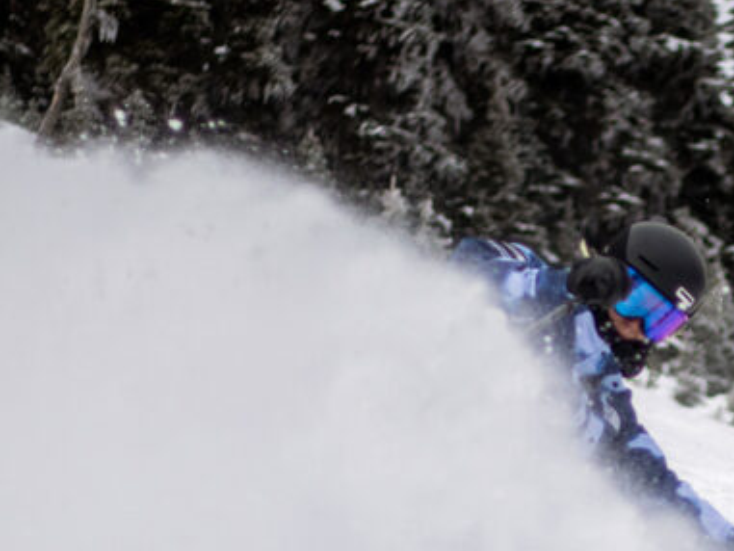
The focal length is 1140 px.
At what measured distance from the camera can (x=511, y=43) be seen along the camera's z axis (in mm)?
24605

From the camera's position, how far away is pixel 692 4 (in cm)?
2994

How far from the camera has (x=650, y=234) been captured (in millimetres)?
4225

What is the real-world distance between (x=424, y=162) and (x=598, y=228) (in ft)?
53.6

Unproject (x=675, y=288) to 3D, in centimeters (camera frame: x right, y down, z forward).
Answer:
(114, 5, 415)

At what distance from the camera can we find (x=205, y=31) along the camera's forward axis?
1983cm

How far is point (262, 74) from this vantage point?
20043mm

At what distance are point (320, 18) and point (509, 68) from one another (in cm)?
409

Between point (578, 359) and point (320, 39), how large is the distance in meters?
18.1

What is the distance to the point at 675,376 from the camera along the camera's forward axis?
1495 centimetres

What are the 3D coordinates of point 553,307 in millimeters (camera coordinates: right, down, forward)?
(708, 120, 4272)

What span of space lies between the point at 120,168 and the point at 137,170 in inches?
2.8

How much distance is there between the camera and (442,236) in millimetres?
17833

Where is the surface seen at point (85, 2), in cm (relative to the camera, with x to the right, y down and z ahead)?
(-425, -411, 1777)

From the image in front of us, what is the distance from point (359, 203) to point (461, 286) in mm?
14876

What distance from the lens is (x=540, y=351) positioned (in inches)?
164

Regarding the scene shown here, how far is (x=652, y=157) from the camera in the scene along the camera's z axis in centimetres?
2485

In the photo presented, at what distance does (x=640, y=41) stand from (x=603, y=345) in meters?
23.1
